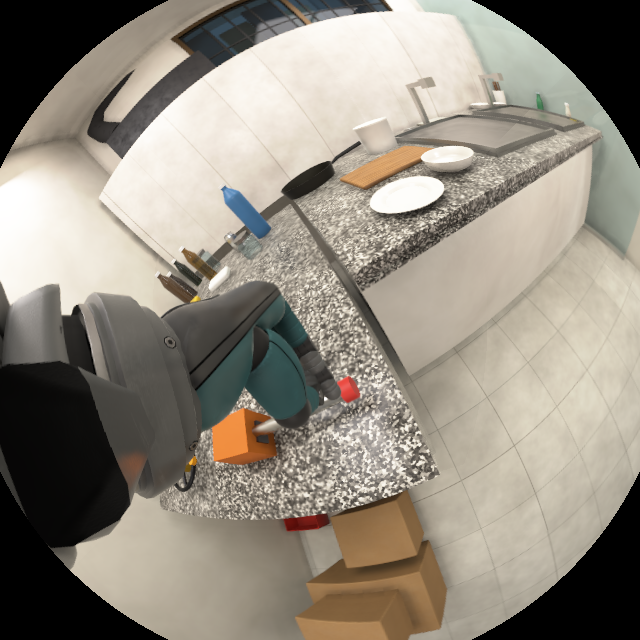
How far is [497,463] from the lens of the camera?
566mm

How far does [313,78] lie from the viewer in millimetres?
623

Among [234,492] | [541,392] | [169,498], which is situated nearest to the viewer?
[234,492]

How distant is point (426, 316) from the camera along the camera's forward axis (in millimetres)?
701

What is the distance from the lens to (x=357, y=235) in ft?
1.521

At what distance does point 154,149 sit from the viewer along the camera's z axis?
656 mm

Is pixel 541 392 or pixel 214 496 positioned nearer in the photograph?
pixel 214 496

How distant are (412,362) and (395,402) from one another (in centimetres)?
72.3

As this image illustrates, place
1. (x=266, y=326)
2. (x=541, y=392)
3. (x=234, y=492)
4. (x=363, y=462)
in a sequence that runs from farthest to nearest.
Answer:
1. (x=541, y=392)
2. (x=234, y=492)
3. (x=363, y=462)
4. (x=266, y=326)

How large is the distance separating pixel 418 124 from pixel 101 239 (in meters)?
2.046

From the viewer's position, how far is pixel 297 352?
0.482 feet

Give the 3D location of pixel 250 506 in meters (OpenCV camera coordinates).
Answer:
(-0.132, 0.353, 0.279)

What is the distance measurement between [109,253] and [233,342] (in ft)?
4.535

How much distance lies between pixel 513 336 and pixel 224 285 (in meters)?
1.505

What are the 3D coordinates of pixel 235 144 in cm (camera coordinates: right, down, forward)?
(-46.2, -96.0, 82.3)

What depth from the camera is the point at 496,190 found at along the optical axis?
1.040 ft

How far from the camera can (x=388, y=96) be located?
2.429ft

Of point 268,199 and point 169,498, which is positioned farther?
point 268,199

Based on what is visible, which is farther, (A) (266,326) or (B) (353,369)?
(B) (353,369)

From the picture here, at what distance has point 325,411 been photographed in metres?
0.329

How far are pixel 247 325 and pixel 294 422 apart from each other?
5.9 cm

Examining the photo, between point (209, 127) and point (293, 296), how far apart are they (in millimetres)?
1119

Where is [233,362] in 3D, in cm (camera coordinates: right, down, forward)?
(-2.9, 1.4, 6.6)
